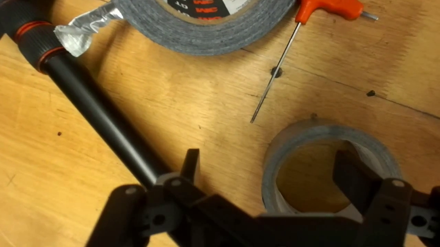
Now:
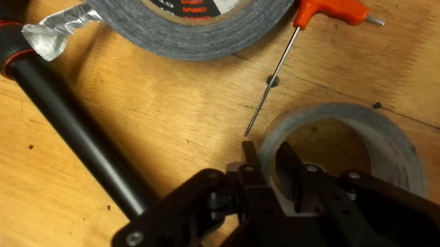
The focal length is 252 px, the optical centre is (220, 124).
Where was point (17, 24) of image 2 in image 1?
[48, 24]
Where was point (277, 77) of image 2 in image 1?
[280, 68]
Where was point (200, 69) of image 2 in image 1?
[210, 61]
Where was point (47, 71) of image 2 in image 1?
[75, 66]
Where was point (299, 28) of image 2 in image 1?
[301, 23]
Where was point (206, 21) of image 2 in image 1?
[217, 21]
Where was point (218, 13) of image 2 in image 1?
[227, 14]
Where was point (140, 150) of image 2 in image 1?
[157, 136]
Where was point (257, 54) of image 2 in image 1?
[262, 47]
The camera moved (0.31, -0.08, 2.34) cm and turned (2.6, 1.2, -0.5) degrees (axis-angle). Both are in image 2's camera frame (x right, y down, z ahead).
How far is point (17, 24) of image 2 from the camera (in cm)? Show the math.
Match in image 1: (48, 24)
Lens distortion: small
Without the rotation = (48, 24) rotated by (-2.6, -1.2, 0.5) degrees = (44, 34)
Disparity in x = 44 − 17 = 27 px
Pixels from centre = 44 − 220 = -176 px
Depth = (focal length × move right − pixels from centre × move ahead) / disparity = (252 × 0.31 − (-176) × 2.34) / 27 = (78.12 − (-411.84)) / 27 = 489.96 / 27 = 18.1 cm
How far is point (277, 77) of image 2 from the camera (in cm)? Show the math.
Match in image 1: (280, 68)
Lens distortion: small
Without the rotation = (280, 68) rotated by (-2.6, -1.2, 0.5) degrees = (274, 81)
Disparity in y = 81 − 77 = 4 px, too small to triangulate
Estimated depth ≈ 19.5 cm
